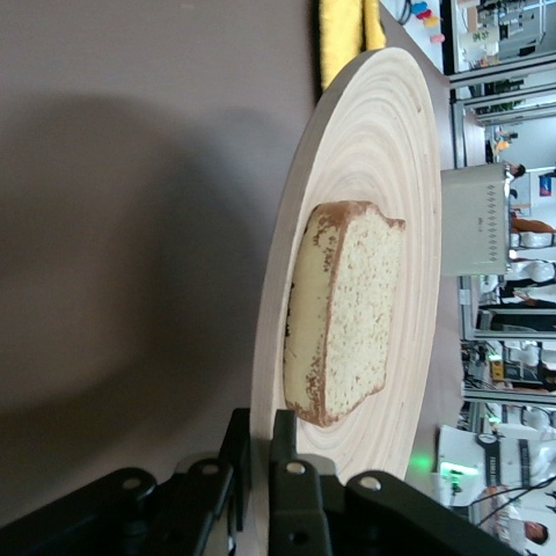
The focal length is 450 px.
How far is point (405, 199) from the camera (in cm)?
29.9
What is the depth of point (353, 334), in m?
0.19
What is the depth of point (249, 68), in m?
0.34
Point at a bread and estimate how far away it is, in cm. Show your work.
Pixel: (345, 275)
Edge pixels: (325, 425), (356, 200)
Size in the image = √((356 - 325)² + (425 - 200)²) = 227 px
Real size ≈ 8.9 cm
Depth = focal length · real size / size in the image = 450 · 8.9 / 227 = 17.6 cm
